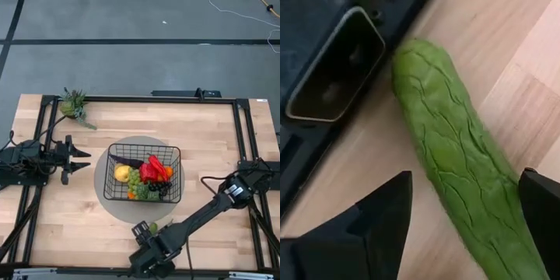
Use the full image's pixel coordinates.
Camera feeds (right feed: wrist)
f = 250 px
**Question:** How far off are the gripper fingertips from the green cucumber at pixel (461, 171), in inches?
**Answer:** Approx. 0.4in.

